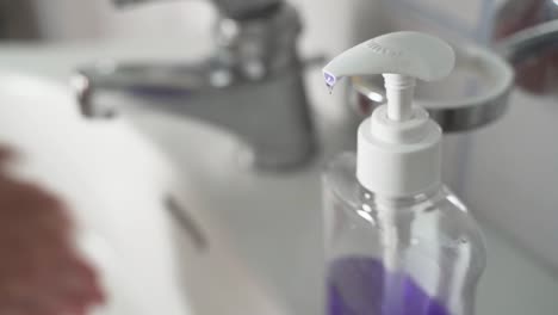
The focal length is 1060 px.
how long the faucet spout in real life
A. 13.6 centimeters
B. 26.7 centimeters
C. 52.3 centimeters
A.
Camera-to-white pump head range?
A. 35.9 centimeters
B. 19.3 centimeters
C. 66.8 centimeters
A.
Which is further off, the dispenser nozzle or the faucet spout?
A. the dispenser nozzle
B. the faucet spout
B.
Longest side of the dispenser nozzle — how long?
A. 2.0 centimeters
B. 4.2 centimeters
B.
